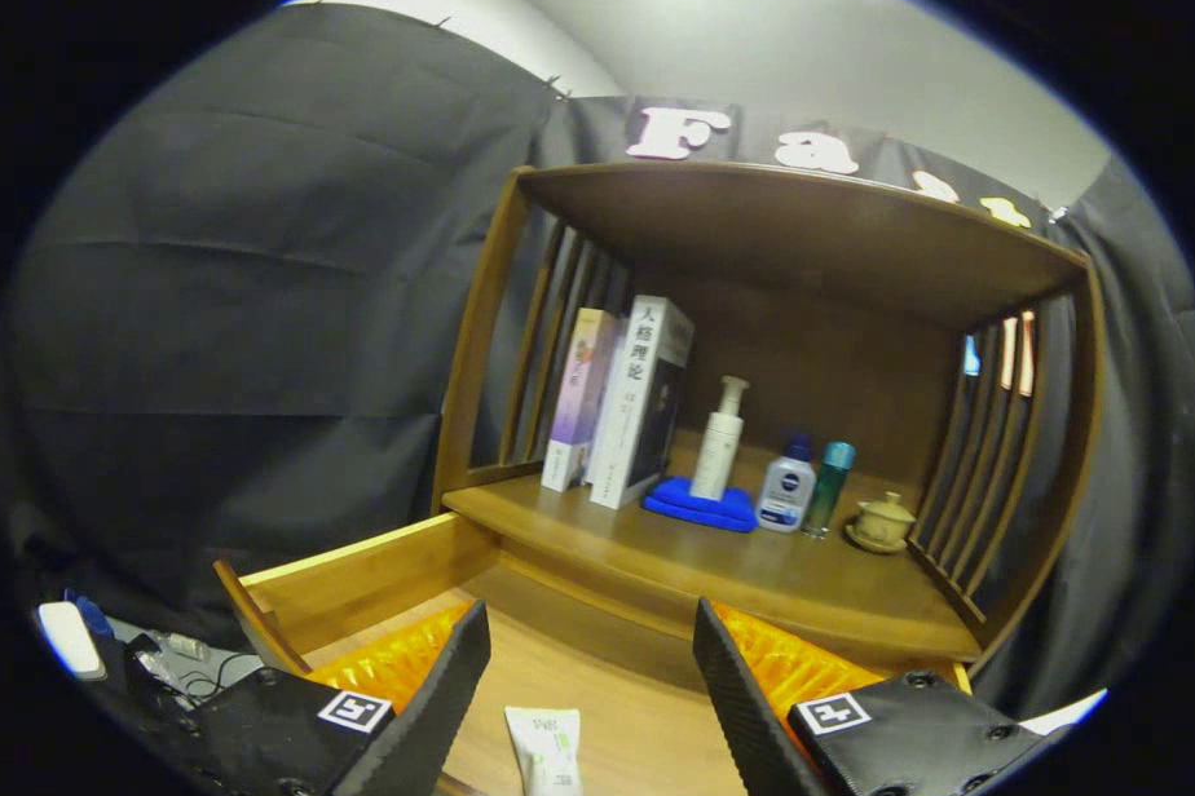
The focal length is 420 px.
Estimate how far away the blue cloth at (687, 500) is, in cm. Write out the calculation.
Real size: about 12.2 cm
Edge pixels: (651, 493), (752, 513)
Size in the image = sqrt((752 - 651)^2 + (513 - 493)^2) = 103 px
Depth = focal length * real size / size in the image = 420 * 12.2 / 103 = 49.7 cm
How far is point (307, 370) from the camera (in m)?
0.71
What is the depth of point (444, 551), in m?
0.40
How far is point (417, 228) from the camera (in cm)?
80.0
